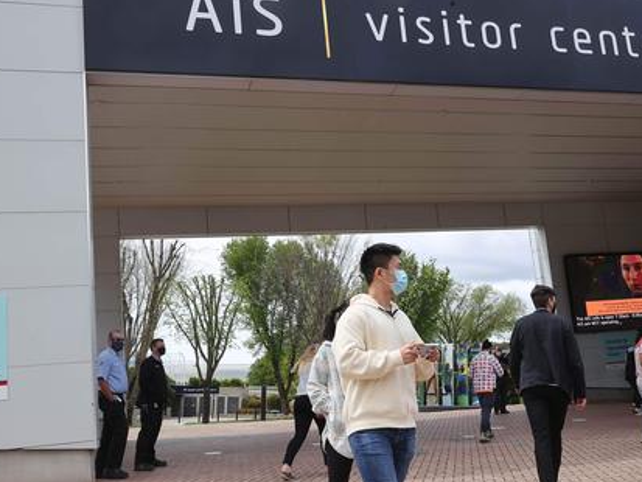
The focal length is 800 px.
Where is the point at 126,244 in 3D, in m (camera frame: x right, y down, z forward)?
(-6.29, 0.12, 26.40)

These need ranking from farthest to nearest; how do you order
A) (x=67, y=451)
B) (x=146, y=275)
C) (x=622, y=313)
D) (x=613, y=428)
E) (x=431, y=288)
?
(x=431, y=288) → (x=146, y=275) → (x=622, y=313) → (x=613, y=428) → (x=67, y=451)

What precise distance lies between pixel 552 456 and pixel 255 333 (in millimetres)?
31308

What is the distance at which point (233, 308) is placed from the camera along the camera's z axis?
37.7 metres

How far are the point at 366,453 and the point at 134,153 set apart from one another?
33.4 ft

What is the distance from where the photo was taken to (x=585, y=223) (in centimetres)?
1876

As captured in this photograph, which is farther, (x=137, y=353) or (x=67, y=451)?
(x=137, y=353)

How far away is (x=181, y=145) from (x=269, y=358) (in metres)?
26.0

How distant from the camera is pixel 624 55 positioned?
10.6 m

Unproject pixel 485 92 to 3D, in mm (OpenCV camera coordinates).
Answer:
(2121, -1912, 10242)

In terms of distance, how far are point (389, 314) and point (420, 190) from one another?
516 inches

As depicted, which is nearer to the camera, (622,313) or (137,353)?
(622,313)

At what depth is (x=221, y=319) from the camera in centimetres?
3779

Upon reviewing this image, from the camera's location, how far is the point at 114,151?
12.7 meters

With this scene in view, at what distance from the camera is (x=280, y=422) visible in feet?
67.3

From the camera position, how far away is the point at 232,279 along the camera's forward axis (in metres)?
37.6

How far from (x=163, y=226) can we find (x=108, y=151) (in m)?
4.30

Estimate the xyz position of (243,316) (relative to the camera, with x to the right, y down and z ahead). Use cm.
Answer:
(-359, 349, 3749)

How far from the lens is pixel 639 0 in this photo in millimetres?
10788

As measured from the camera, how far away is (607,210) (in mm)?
18964

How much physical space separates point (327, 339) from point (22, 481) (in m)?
3.98

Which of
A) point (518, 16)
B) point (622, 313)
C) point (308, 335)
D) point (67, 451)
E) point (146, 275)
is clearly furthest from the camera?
point (308, 335)

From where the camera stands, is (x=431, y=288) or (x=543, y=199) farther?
(x=431, y=288)
